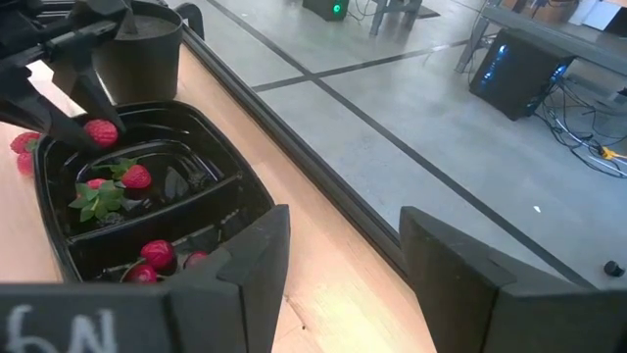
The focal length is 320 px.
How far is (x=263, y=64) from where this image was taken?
2438 mm

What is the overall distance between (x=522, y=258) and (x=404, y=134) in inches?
37.19

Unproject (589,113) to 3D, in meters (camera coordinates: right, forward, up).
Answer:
(2.114, 2.399, 0.484)

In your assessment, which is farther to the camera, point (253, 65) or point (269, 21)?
point (269, 21)

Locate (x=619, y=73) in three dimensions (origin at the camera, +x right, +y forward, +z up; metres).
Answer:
(1.902, 1.951, 0.640)

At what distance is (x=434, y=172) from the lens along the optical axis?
1.81m

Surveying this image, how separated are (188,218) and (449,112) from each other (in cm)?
238.2

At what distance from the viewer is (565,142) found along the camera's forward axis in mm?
2251

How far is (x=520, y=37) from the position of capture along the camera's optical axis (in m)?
2.20

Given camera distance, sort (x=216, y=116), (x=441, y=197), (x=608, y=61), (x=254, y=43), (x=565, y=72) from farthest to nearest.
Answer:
(x=254, y=43)
(x=565, y=72)
(x=608, y=61)
(x=441, y=197)
(x=216, y=116)

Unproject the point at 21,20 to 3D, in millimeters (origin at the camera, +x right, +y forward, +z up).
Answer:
(-206, 223, 111)

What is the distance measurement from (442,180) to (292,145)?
5.138 ft

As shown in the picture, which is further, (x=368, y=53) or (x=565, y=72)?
(x=368, y=53)

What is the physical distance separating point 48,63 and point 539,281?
34.4 centimetres

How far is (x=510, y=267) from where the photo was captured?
0.213 ft

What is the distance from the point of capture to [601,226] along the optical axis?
1.69 meters

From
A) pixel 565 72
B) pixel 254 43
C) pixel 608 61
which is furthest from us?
pixel 254 43

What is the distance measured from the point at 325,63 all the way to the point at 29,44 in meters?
2.54

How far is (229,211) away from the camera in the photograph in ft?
1.00

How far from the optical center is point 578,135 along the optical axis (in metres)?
2.27

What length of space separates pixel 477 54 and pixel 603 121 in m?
1.11

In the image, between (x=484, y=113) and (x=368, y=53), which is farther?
(x=368, y=53)

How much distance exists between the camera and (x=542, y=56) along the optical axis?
6.885 feet
